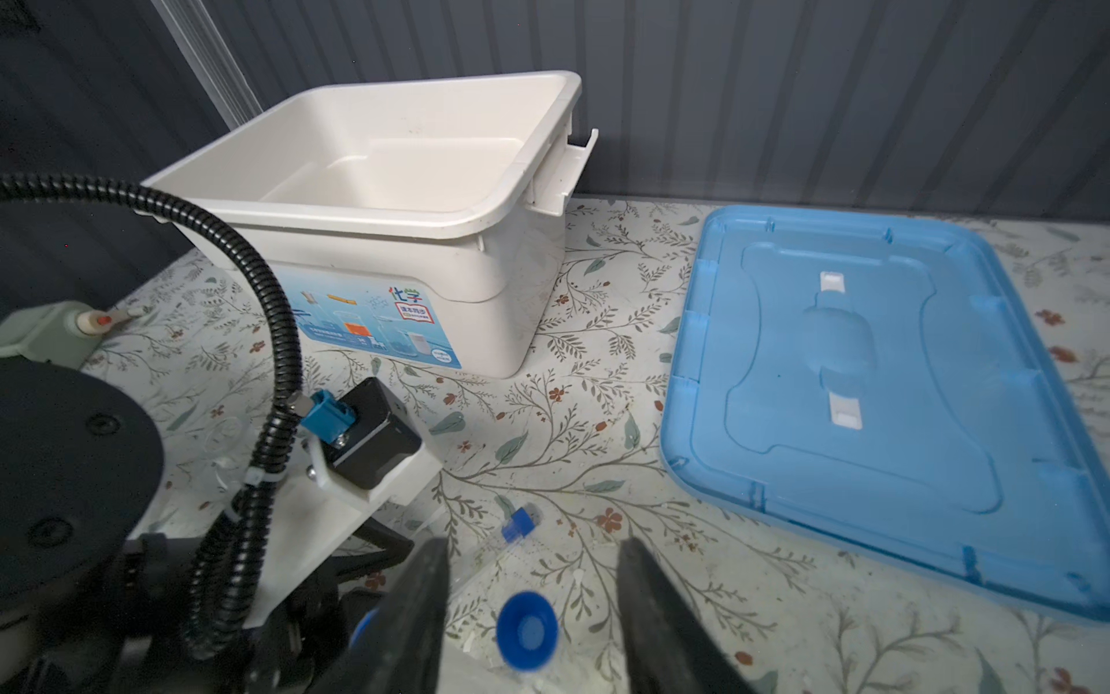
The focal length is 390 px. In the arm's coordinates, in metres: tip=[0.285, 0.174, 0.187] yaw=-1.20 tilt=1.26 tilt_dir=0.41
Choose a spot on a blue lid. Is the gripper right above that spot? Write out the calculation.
Blue lid: at (869, 415)
Going straight down, the gripper lands at: (568, 671)
Error right in the image ≈ 0.226 m
Error up in the image ≈ 0.129 m
Image right, in the arm's axes = (cos(yaw), sin(yaw)) = (cos(-1.20), sin(-1.20)) = (0.362, -0.932)
Image up, in the arm's axes = (-sin(yaw), cos(yaw)) = (0.932, 0.362)
Move = error right * image right + error up * image up = 0.226 * (0.362, -0.932) + 0.129 * (0.932, 0.362) = (0.202, -0.164) m
New position = tip + move = (0.285, 0.174) + (0.202, -0.164) = (0.487, 0.010) m
Distance to move = sqrt(0.202^2 + (-0.164)^2) = 0.260 m
Lined up (within 0.02 m)? 0.260 >= 0.02, so no
